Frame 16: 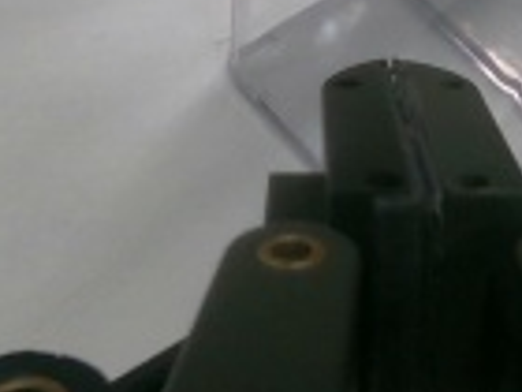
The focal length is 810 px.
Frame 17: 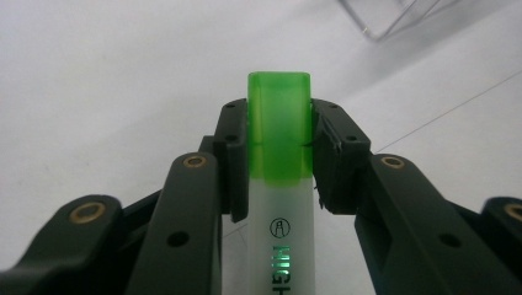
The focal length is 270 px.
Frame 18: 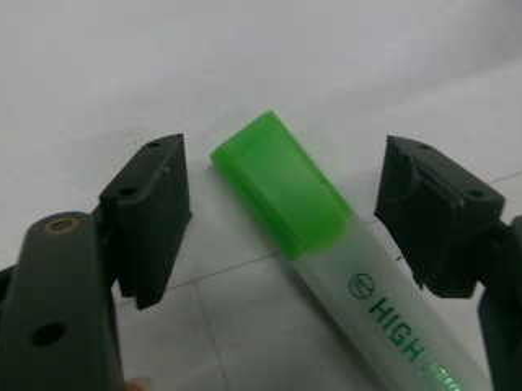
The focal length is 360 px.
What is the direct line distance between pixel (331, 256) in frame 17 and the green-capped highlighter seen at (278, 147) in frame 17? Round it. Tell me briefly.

That's roughly 3 in.

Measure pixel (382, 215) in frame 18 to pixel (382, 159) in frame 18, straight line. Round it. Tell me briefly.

About 1 in apart.

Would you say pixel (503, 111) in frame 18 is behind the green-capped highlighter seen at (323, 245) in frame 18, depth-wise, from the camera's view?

yes

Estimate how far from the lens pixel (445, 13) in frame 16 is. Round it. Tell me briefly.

That's 6 in.

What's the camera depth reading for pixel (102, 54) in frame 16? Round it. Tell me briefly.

Around 6 in.

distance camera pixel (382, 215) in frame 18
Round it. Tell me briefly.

Its depth is about 4 in.

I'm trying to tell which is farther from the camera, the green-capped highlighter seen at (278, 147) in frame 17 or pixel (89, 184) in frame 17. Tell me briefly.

Farther: pixel (89, 184) in frame 17

